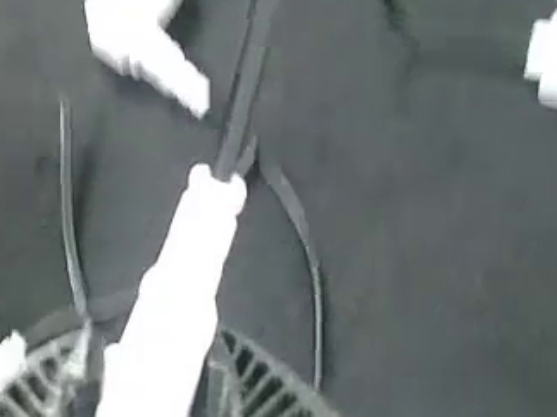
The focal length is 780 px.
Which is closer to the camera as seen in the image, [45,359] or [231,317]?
[45,359]

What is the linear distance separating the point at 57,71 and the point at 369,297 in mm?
163

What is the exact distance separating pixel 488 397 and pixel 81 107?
0.660 feet

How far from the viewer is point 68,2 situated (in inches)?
13.37

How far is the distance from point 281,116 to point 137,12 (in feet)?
0.24

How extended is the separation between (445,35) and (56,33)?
0.17 m

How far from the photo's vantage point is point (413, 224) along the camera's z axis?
12.76 inches

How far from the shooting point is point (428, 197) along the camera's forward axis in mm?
327

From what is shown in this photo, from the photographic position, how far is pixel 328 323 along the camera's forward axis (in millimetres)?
313

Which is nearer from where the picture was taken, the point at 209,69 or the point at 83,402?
the point at 83,402

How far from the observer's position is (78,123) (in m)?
0.33

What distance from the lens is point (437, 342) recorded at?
1.028ft

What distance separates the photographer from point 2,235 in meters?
0.32

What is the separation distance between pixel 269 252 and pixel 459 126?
9.4 centimetres

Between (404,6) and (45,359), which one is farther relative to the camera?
(404,6)

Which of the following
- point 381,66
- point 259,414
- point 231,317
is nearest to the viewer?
point 259,414

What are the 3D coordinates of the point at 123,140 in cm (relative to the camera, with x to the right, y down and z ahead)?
(-6.5, -2.9, 32.7)

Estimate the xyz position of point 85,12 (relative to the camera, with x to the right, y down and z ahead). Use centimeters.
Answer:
(-8.4, -8.6, 33.9)

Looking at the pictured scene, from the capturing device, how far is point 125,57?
328 millimetres

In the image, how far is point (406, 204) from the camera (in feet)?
1.07

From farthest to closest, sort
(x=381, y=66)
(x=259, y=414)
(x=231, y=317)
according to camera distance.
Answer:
(x=381, y=66) → (x=231, y=317) → (x=259, y=414)

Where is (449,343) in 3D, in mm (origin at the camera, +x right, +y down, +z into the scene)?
(66, 53, 314)
